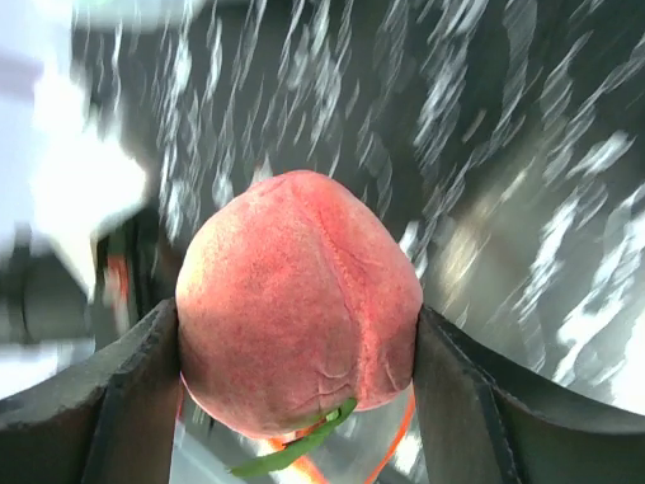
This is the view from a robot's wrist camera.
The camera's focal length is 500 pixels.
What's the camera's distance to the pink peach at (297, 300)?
11.7 cm
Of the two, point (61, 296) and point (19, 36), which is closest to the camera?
Point (61, 296)
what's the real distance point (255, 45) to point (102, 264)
29.7 cm
